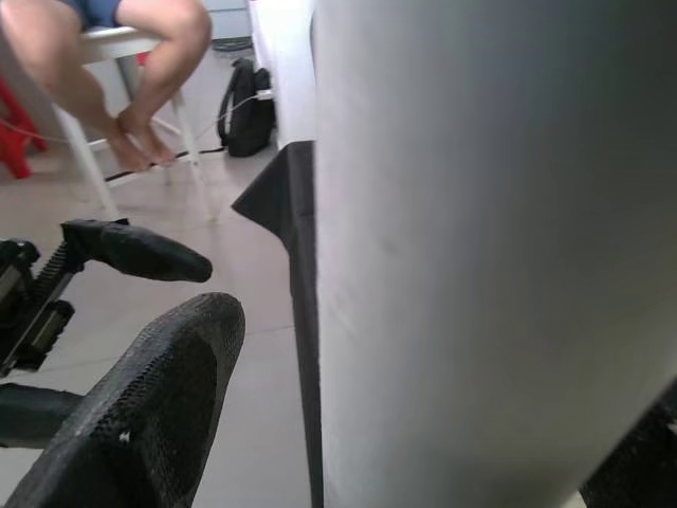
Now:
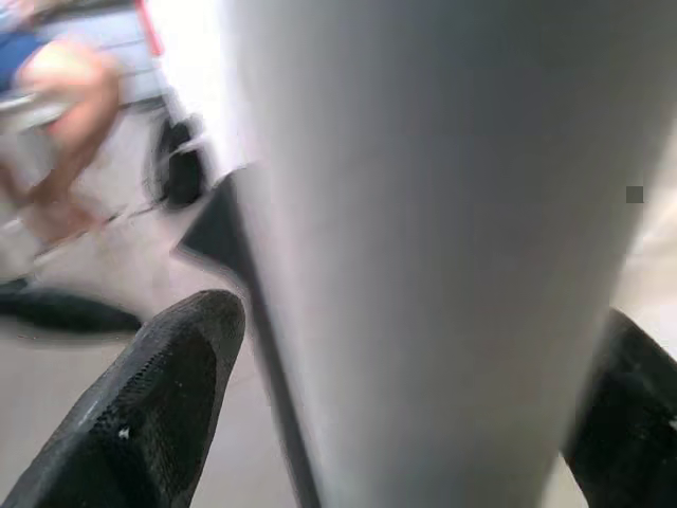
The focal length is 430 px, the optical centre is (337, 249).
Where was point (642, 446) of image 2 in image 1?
on the gripper
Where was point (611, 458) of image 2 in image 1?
on the gripper
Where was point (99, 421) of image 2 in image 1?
on the gripper
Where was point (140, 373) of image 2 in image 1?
on the gripper
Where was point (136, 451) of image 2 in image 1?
on the gripper
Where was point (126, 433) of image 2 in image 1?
on the gripper
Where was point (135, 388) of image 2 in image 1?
on the gripper
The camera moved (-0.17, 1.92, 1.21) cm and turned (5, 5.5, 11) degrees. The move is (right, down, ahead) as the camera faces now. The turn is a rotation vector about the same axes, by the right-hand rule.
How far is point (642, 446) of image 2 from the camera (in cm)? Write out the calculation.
In image 1: it moves with the camera, so can't triangulate
Depth by eye ≈ 6.3 cm
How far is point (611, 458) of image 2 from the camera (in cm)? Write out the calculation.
In image 1: it moves with the camera, so can't triangulate
Depth by eye ≈ 6.7 cm
